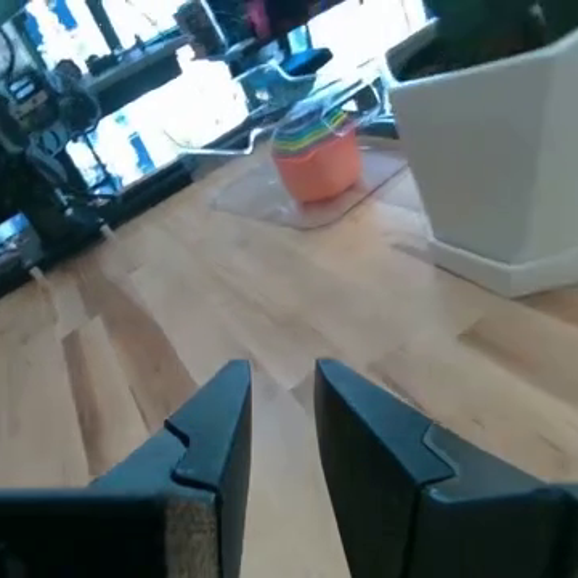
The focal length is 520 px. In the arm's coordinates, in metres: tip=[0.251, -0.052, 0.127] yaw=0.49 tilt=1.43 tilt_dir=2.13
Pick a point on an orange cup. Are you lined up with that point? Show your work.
Orange cup: pixel (318, 174)
Spot straight below the gripper: below the image
Offset right in the image ≈ 0.025 m
Offset up in the image ≈ 0.396 m
Image right, in the arm's axes = (cos(yaw), sin(yaw)) = (cos(0.49), sin(0.49)) = (0.882, 0.471)
Image up, in the arm's axes = (-sin(yaw), cos(yaw)) = (-0.471, 0.882)
Move = offset right × image right + offset up × image up = 0.025 × (0.882, 0.471) + 0.396 × (-0.471, 0.882) = (-0.164, 0.361) m
Goal = tip + move = (0.251, -0.052) + (-0.164, 0.361) = (0.087, 0.309) m
Distance to move = √((-0.164)² + 0.361²) = 0.397 m
Lined up (within 0.02 m)? 0.397 ≥ 0.02, so no
